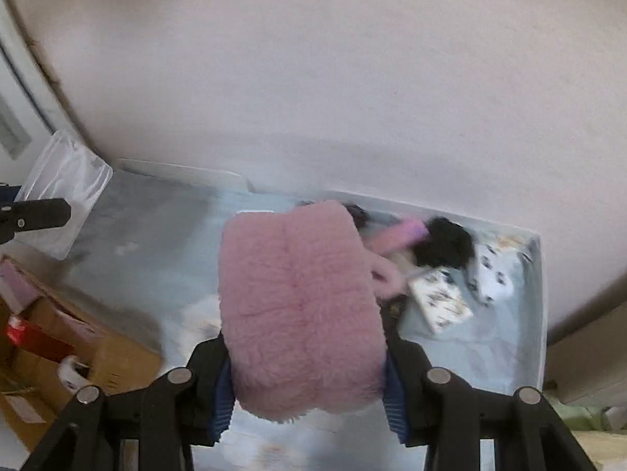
1. If the camera were level and pointing due north, would the patterned card located at (441, 308) be toward the east or west?
1) east 2) west
1)
2. When pixel columns are numbered from the right, which object has the smaller column index, the fluffy pink pouch located at (302, 310) or the patterned card located at (441, 308)?
1) the fluffy pink pouch 2) the patterned card
2)
3. If a flash went off at the camera, which object would its light reach last, the fluffy pink pouch located at (302, 310) or the patterned card located at (441, 308)?
1) the fluffy pink pouch 2) the patterned card
2)
